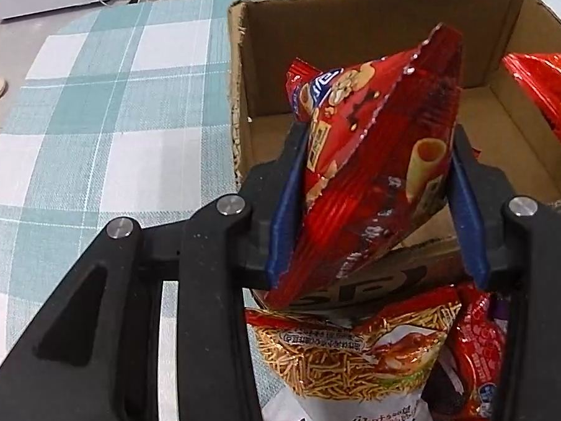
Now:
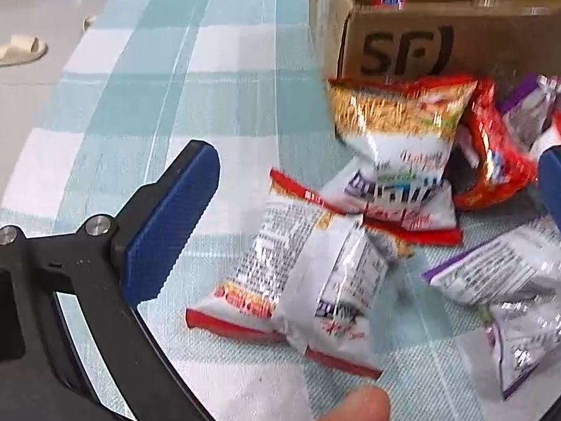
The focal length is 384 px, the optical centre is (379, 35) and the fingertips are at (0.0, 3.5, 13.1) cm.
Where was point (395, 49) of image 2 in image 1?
[334, 293]
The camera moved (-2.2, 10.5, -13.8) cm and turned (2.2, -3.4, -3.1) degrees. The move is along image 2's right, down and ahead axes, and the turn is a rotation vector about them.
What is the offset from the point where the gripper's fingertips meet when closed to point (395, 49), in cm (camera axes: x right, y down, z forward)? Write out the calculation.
Match in image 1: (334, 293)
Lens distortion: too large to triangulate
Depth ≈ 26.5 cm
Right of the camera = (x − centre x) × depth / focal length = (395 − 379) × 26.5 / 384 = 1.1 cm
Down from the camera = (y − centre y) × depth / focal length = (49 − 35) × 26.5 / 384 = 1.0 cm
From the fingertips = (right, down, depth) − fingertips = (1.1, 1.0, 26.5) − (0.0, 3.5, 13.1) = (1.1, -2.5, 13.4) cm
Between the fingers? no
